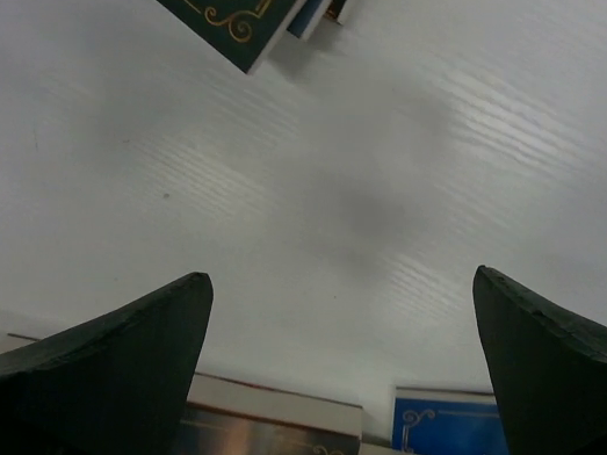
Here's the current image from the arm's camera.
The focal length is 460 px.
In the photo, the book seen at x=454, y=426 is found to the right of the gripper.
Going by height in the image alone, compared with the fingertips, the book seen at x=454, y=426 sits lower.
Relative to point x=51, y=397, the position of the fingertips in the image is higher.
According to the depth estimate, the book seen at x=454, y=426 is 252 mm from the camera.
